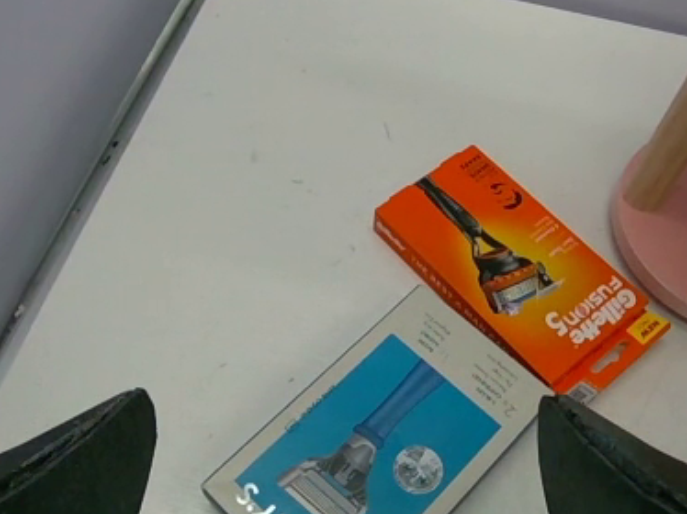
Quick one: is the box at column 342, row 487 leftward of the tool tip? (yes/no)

Yes

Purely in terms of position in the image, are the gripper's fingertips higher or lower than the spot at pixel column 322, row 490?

Higher

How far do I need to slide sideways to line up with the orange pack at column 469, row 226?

Right by 6.8 cm

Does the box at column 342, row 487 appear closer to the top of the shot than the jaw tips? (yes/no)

No

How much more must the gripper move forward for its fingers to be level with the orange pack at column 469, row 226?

29.3 cm

